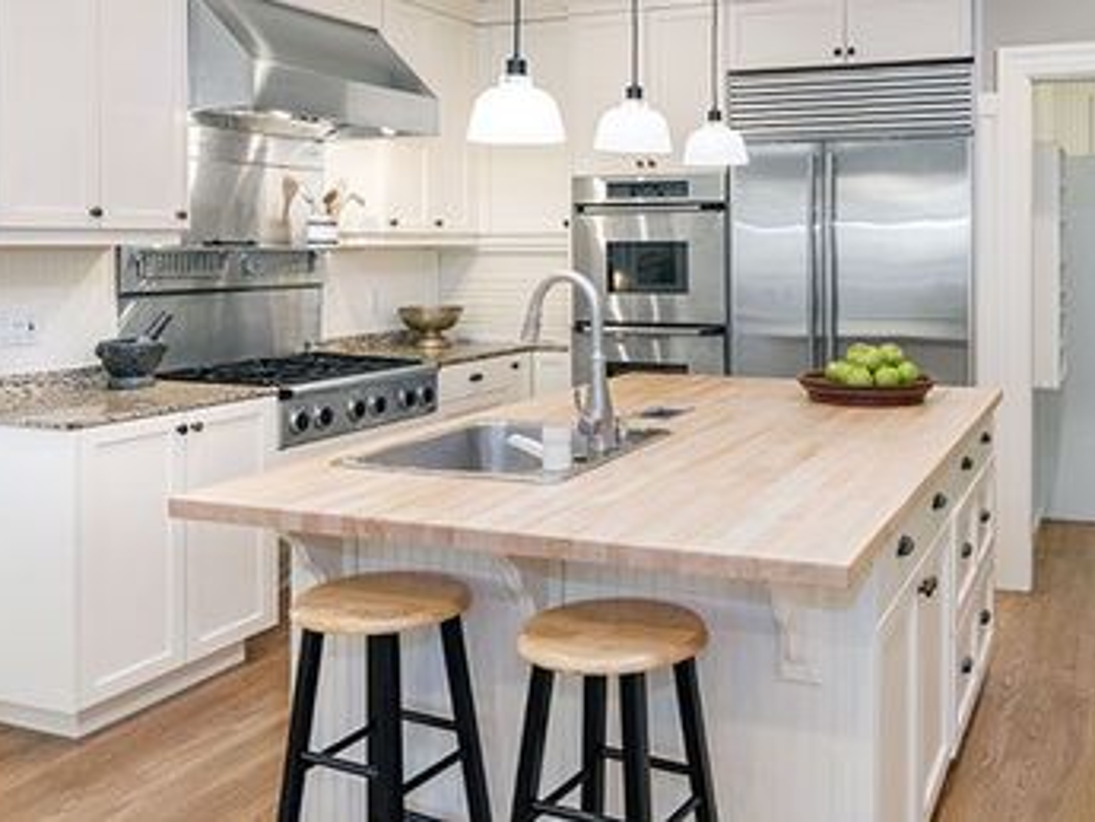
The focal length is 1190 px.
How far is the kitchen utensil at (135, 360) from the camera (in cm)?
384.2
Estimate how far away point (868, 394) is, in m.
3.434
